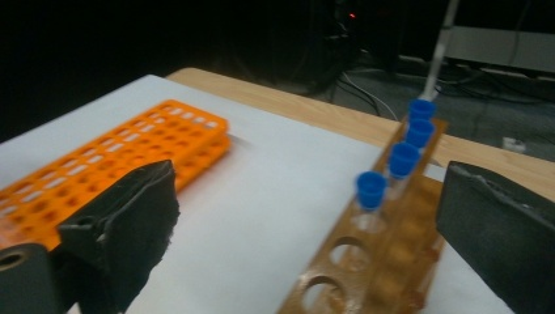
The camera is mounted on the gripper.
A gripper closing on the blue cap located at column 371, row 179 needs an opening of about 0.5 inches.
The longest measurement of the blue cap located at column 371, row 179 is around 0.8 inches.
